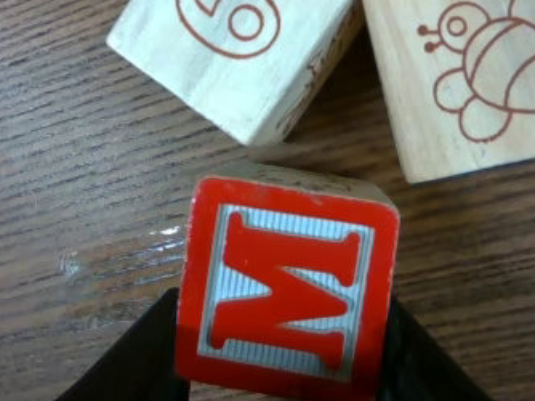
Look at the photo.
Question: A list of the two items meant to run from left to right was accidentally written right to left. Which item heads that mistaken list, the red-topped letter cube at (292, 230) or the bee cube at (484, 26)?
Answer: the bee cube

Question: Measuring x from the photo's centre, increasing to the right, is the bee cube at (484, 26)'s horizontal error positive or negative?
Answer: positive

